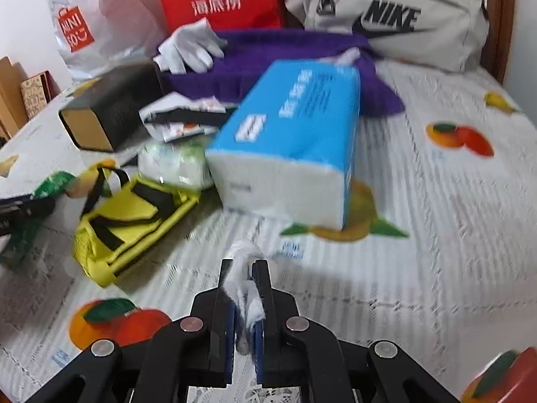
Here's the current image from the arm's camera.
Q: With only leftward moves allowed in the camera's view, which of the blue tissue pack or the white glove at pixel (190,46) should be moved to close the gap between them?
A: the blue tissue pack
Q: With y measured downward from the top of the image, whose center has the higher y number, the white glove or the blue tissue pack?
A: the blue tissue pack
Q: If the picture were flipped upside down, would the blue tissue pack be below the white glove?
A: no
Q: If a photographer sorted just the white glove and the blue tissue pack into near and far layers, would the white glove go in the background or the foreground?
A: the background
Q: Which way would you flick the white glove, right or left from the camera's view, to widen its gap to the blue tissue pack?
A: left
